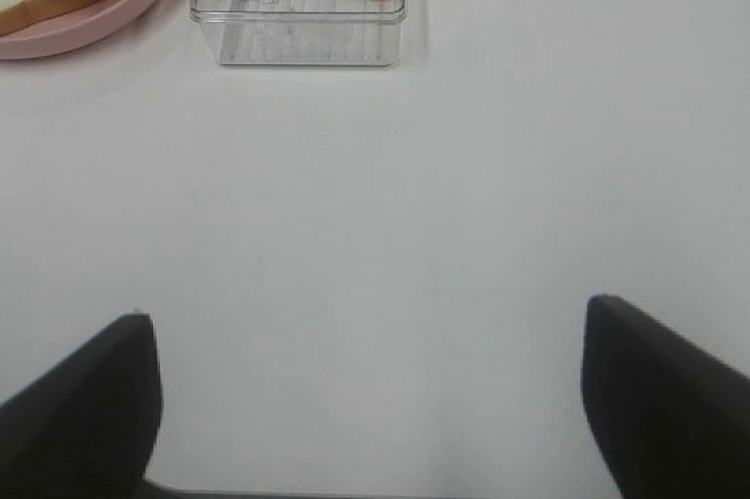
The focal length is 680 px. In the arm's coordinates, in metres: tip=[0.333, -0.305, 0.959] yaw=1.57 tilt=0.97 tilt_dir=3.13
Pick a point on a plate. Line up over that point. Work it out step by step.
Plate: at (62, 34)
Going straight down, the gripper lands: below the picture
Offset right in the picture ≈ -0.179 m
Offset up in the picture ≈ 0.280 m
Picture right, in the arm's axes = (cos(yaw), sin(yaw)) = (cos(1.57), sin(1.57)) = (0.001, 1.000)
Picture up, in the arm's axes = (-sin(yaw), cos(yaw)) = (-1.000, 0.001)
Move = offset right × picture right + offset up × picture up = -0.179 × (0.001, 1.000) + 0.280 × (-1.000, 0.001) = (-0.280, -0.179) m
Goal = tip + move = (0.333, -0.305) + (-0.280, -0.179) = (0.053, -0.484) m
Length of the move = √((-0.280)² + (-0.179)²) = 0.332 m
Lined up before moving (within 0.02 m)? 0.332 ≥ 0.02, so no
